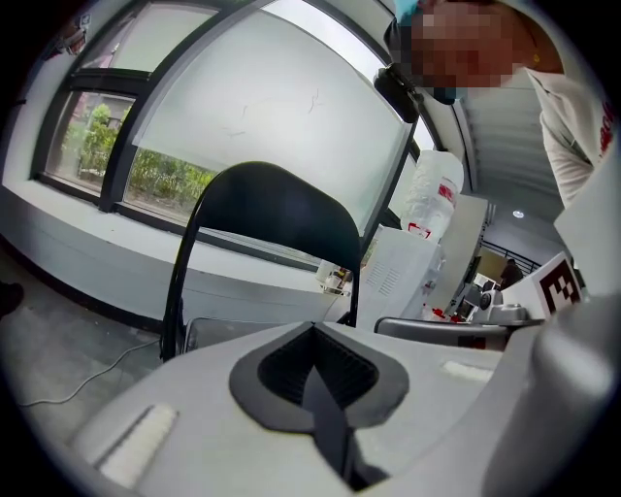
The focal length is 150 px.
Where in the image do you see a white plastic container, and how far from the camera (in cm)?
(431, 194), 53.1 cm

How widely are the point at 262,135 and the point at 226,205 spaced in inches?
27.22

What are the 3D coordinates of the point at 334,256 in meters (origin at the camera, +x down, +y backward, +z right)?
(0.020, -0.391, 0.059)

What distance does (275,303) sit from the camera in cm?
65.2

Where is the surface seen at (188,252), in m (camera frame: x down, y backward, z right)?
(0.006, -0.206, -0.210)

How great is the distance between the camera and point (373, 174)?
108.2 centimetres

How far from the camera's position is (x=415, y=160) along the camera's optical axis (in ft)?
4.034

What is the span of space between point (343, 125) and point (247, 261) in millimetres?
1080

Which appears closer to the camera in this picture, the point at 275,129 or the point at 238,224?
the point at 238,224

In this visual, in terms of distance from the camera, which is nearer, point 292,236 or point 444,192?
point 292,236

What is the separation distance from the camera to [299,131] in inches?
28.74

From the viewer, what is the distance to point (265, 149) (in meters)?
0.694

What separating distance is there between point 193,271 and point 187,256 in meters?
0.330

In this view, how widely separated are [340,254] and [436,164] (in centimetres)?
66.9

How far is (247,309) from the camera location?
0.592m

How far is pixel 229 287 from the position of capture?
0.526m

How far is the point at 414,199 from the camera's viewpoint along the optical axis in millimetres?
592

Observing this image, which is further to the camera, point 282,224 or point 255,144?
point 255,144
